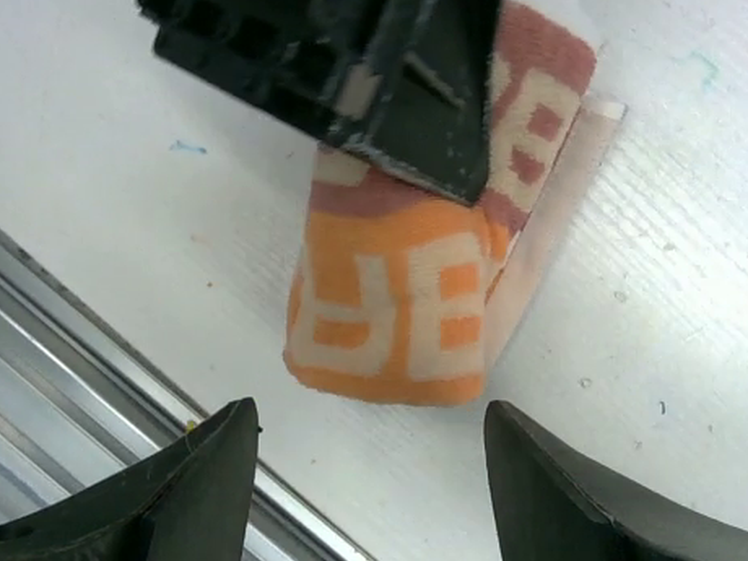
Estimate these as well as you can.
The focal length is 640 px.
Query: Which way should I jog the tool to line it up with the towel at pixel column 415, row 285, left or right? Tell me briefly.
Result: Right!
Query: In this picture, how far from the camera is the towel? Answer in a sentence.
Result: The camera is 18.4 cm from the towel.
